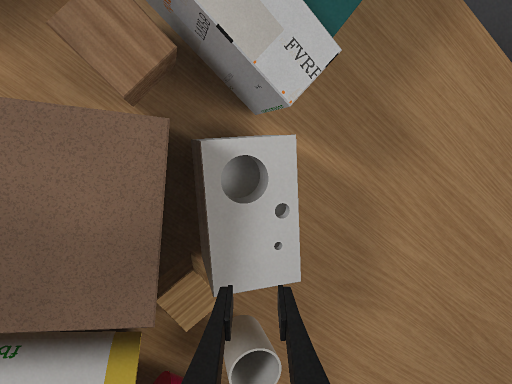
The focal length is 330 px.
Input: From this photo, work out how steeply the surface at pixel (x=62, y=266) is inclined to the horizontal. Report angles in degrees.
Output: 0
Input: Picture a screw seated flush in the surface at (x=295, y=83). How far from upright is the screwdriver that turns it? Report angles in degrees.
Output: 0
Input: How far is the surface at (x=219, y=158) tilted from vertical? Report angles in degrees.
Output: 90
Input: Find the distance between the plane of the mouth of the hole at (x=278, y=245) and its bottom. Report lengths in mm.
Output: 4
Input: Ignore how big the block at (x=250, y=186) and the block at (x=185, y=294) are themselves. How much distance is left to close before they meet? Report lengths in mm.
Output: 4
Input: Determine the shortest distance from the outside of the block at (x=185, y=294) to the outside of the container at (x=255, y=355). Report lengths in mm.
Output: 28
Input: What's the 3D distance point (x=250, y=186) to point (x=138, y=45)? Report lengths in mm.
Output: 87
